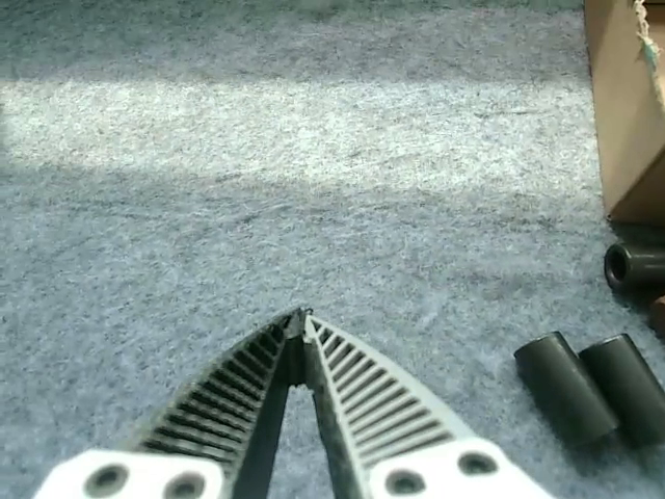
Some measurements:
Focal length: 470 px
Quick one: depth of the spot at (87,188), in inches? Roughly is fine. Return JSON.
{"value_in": 9}

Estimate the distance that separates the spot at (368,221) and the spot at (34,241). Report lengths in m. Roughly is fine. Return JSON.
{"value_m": 0.15}

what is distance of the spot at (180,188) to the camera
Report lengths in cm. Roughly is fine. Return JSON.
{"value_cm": 22}

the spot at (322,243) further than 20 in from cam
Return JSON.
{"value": false}

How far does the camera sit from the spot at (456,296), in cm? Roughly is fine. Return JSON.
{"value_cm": 19}

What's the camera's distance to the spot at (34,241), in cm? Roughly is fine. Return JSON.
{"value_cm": 21}

